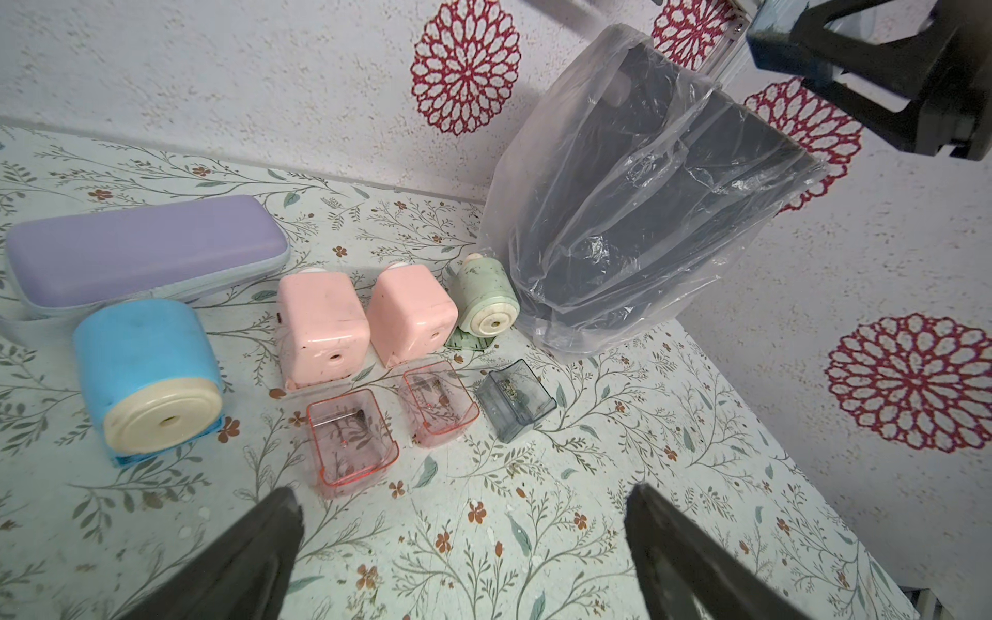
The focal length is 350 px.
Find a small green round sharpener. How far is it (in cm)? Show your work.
Position in the image: (485, 300)
Edges: (472, 253), (493, 336)
Span in pixels = sqrt((493 - 472)^2 + (336 - 253)^2) = 86 px
Physical span ≈ 8.4 cm
Distance from the camera = focal length * physical span / span in pixels = 350 * 8.4 / 86 = 34.2 cm
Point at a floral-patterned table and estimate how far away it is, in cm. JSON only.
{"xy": [537, 511], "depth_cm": 29.7}
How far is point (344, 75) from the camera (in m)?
0.436
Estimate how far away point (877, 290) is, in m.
0.498
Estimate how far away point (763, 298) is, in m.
0.605
